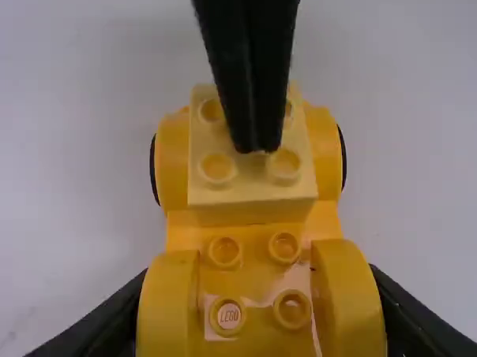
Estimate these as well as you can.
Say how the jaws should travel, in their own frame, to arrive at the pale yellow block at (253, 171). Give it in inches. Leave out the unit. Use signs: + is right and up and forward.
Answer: -0.1, +1.5, +0.0
